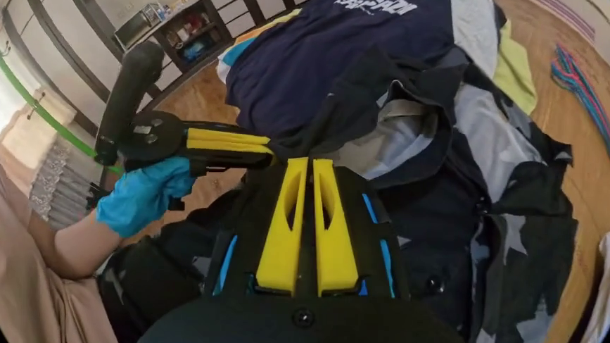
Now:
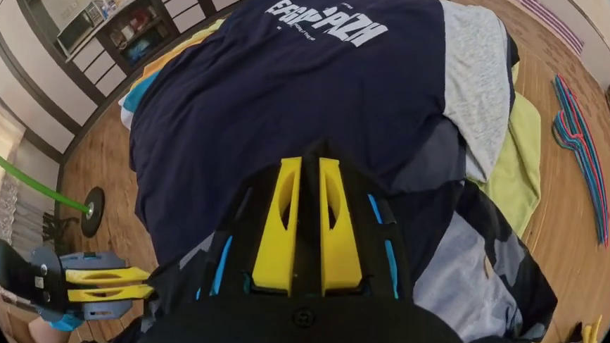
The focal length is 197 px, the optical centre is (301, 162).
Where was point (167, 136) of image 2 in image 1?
[281, 59]
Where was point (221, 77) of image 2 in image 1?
[319, 29]
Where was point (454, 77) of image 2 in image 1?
[459, 27]
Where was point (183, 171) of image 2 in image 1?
[298, 72]
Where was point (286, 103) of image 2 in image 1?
[363, 39]
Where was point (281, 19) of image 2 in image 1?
[347, 6]
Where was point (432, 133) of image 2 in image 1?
[448, 52]
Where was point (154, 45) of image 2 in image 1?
[208, 47]
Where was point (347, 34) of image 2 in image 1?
[394, 9]
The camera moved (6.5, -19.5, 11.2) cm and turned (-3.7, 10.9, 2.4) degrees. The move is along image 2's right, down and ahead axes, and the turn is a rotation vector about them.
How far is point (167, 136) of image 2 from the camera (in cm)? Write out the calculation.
In image 1: (281, 59)
Lens distortion: too large to triangulate
Estimated depth ≈ 23.1 cm
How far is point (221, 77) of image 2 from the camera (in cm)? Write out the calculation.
In image 1: (319, 29)
Lens distortion: too large to triangulate
Estimated depth ≈ 23.9 cm
